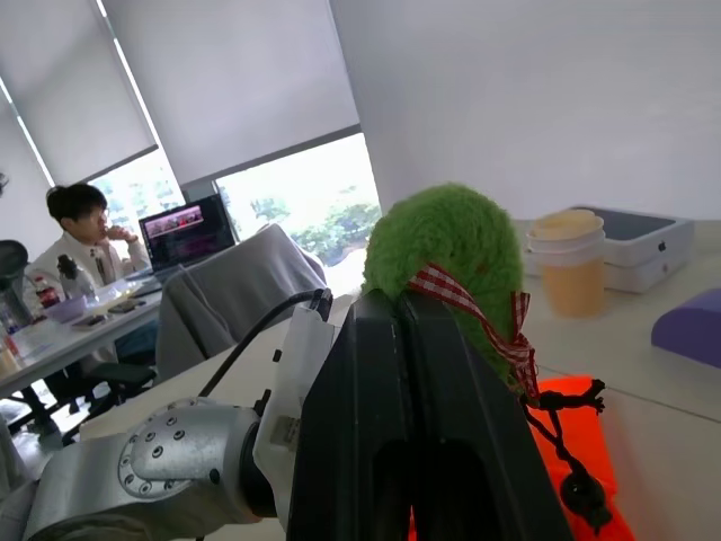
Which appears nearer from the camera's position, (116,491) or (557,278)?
(116,491)

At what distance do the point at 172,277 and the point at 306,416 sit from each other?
3.151ft

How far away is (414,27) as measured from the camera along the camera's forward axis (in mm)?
926

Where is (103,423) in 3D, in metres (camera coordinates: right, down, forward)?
(-0.353, 0.216, 0.618)

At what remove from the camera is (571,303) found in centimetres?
46.6

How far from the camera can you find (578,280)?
0.46 m

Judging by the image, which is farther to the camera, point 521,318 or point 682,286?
point 682,286

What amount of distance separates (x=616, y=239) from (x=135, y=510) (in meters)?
0.52

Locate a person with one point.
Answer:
(72,225)

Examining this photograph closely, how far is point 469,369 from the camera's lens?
0.07 metres

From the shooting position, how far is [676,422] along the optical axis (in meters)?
0.30

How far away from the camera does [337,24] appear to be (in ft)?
3.62

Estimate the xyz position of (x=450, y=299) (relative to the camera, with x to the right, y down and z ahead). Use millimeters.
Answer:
(22, 7, 103)

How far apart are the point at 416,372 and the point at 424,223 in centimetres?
4.5

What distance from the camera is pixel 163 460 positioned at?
0.22 meters

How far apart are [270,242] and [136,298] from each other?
23.10 inches

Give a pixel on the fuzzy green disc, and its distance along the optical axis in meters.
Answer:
[446, 242], 0.105 meters

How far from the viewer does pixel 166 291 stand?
37.46 inches

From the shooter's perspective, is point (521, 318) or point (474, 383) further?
point (521, 318)
